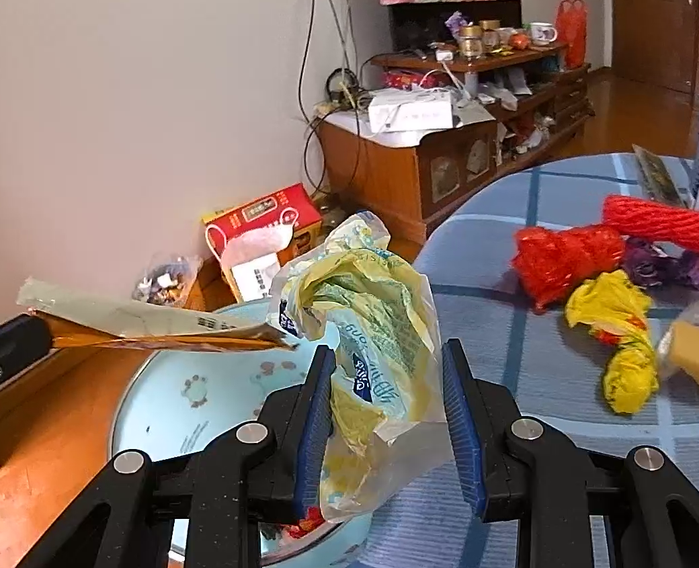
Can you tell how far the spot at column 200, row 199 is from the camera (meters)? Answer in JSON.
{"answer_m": 1.299}
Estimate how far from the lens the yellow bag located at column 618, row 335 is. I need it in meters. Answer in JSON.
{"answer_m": 0.222}
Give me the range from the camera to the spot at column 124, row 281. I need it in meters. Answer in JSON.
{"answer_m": 1.233}
